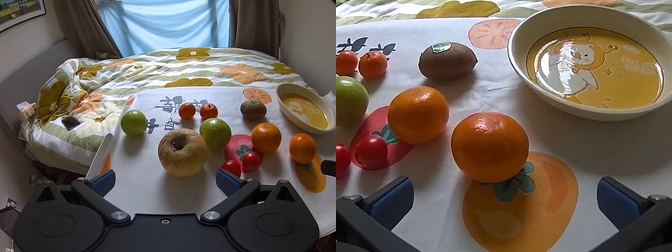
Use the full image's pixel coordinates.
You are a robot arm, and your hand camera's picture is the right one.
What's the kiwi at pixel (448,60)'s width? about 44 millimetres
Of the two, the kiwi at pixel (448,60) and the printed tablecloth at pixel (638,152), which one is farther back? the kiwi
